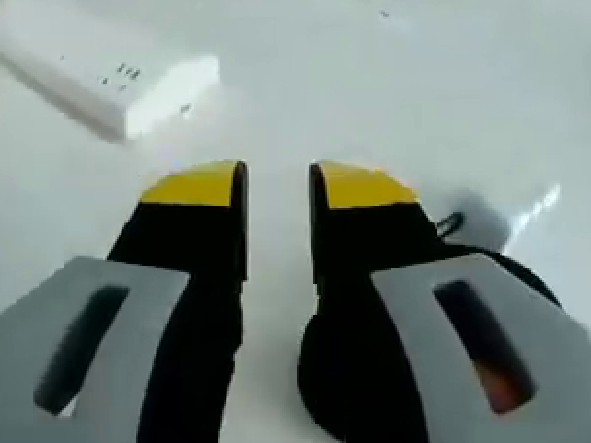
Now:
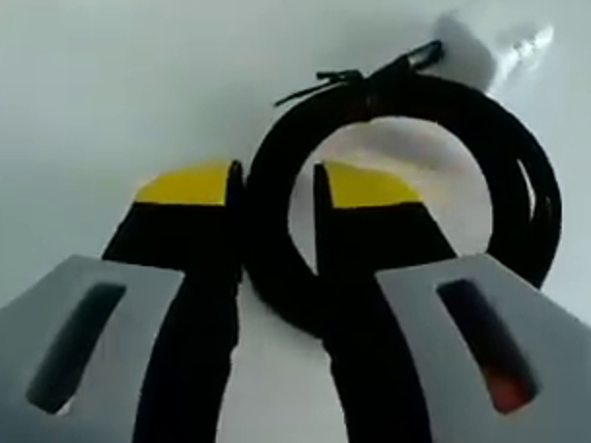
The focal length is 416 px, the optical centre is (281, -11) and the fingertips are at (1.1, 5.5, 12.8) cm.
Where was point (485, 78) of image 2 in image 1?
[500, 241]
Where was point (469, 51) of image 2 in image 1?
[486, 220]
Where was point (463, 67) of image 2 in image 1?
[482, 233]
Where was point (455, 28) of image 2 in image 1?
[474, 201]
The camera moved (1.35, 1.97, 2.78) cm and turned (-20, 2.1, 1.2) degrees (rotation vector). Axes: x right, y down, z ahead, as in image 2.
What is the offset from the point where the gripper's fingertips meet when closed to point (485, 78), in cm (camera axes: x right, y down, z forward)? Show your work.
Match in image 1: (500, 241)
Lens distortion: too large to triangulate
Estimated depth ≈ 14.1 cm
Right of the camera ≈ 7.7 cm
Down from the camera ≈ 3.4 cm
From the fingertips = (right, down, depth) - fingertips = (7.7, 3.4, 14.1) - (1.1, 5.5, 12.8) = (6.6, -2.1, 1.3) cm
Is that point where the fingertips would close? no
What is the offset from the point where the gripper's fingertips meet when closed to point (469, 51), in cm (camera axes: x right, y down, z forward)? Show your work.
Match in image 1: (486, 220)
Lens distortion: too large to triangulate
Estimated depth ≈ 14.8 cm
Right of the camera ≈ 7.3 cm
Down from the camera ≈ 2.4 cm
From the fingertips = (right, down, depth) - fingertips = (7.3, 2.4, 14.8) - (1.1, 5.5, 12.8) = (6.2, -3.1, 2.0) cm
Is that point where the fingertips would close? no
